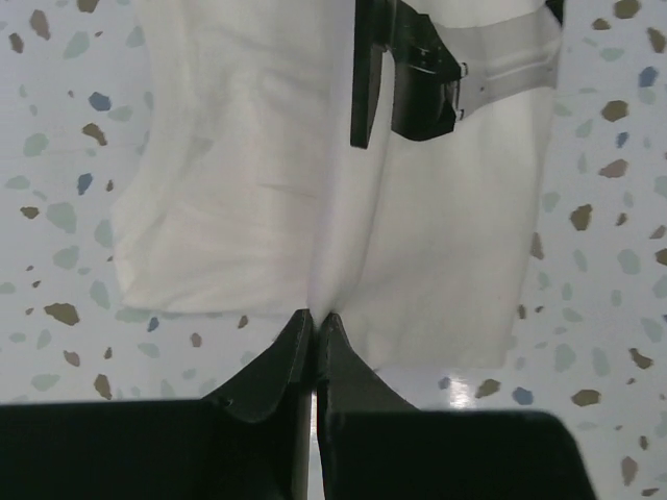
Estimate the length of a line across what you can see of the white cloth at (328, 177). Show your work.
Real span ≈ 27.0 cm
Edges: (147, 149), (535, 210)
Apparent span = √((535 − 147)² + (210 − 149)²) = 393 px
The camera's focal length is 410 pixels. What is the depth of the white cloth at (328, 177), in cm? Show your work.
Distance from the camera = focal length × real span ÷ apparent span = 410 × 27.0 ÷ 393 = 28.2 cm
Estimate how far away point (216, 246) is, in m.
0.281
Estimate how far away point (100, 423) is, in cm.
3.2
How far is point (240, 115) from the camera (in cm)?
27.9
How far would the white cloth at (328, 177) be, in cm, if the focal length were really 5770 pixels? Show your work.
Distance from the camera = focal length × real span ÷ apparent span = 5770 × 27.0 ÷ 393 = 396.4 cm
